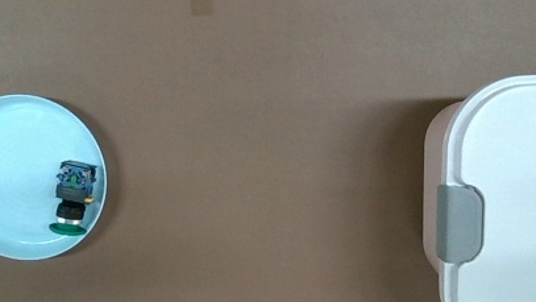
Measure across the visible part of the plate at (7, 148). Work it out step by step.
Actual size ≈ 18.3 cm
Opposite edges: (23, 95), (23, 259)
Size in the image = 259 − 95 = 164 px
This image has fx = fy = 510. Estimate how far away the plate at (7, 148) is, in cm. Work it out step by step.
Depth = focal length × actual size / size in the image = 510 × 18.3 / 164 = 56.9 cm
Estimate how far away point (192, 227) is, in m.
0.581
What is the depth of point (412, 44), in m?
0.551
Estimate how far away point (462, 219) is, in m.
0.418
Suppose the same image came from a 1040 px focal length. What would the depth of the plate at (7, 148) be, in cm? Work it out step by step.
Depth = focal length × actual size / size in the image = 1040 × 18.3 / 164 = 116.0 cm
